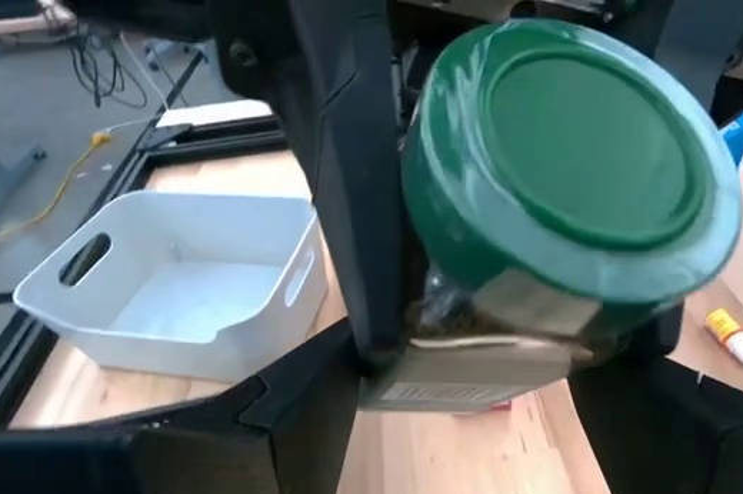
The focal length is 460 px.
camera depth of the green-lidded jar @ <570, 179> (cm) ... 6.0
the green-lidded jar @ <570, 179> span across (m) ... 0.046
